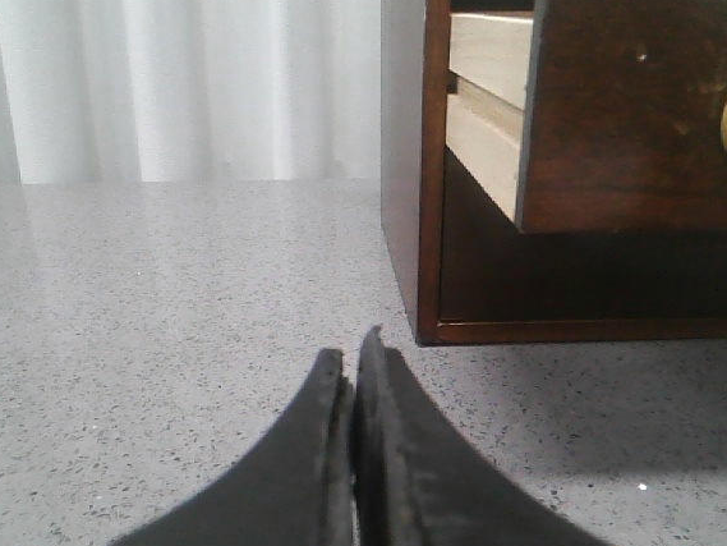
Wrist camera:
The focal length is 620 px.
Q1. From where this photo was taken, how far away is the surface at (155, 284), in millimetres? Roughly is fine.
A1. 452 mm

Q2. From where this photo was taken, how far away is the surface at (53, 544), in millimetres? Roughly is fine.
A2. 226 mm

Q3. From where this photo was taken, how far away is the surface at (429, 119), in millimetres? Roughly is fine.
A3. 316 mm

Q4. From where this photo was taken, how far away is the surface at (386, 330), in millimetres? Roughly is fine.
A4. 378 mm

